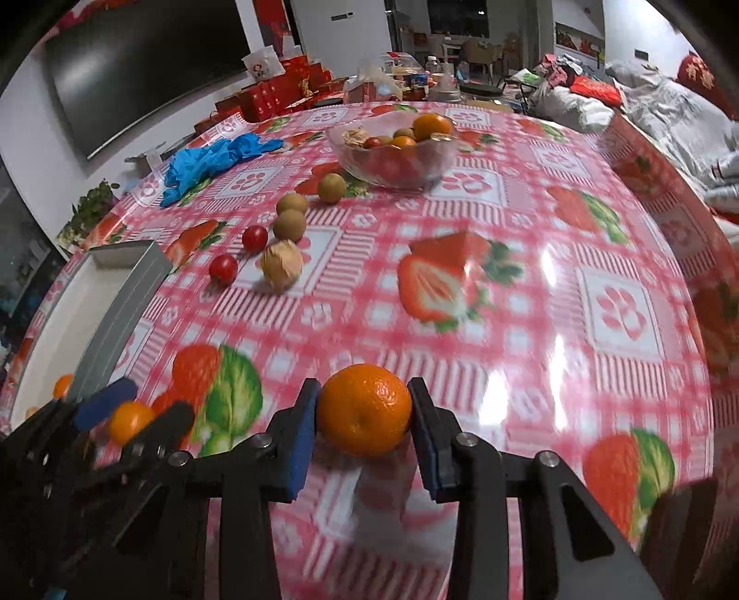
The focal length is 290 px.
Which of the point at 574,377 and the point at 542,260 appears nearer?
the point at 574,377

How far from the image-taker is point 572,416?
0.357 feet

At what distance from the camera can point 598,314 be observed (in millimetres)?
137

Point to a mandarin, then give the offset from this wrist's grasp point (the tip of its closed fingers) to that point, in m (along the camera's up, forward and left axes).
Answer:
[364, 408], offset (0.004, -0.032, 0.000)

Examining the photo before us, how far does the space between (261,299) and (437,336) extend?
117 millimetres

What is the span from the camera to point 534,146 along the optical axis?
28.2 cm

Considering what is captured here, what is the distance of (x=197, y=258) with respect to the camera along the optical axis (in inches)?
9.03

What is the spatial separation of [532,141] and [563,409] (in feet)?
1.22

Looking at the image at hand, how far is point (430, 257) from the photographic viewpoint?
0.600ft

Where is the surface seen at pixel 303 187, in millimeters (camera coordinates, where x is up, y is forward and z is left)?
(133, 268, 61)

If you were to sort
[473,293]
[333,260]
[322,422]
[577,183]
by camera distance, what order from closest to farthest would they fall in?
1. [322,422]
2. [473,293]
3. [333,260]
4. [577,183]

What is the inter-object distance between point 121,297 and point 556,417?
315 millimetres

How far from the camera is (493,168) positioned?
246 millimetres

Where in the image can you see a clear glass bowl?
(393, 168)

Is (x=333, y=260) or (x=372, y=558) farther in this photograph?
(x=333, y=260)

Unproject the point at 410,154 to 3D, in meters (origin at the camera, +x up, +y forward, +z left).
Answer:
(0.127, 0.196, -0.038)

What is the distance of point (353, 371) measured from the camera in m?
0.11

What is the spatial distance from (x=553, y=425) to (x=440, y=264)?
120 mm

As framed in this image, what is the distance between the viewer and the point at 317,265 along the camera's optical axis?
195 mm
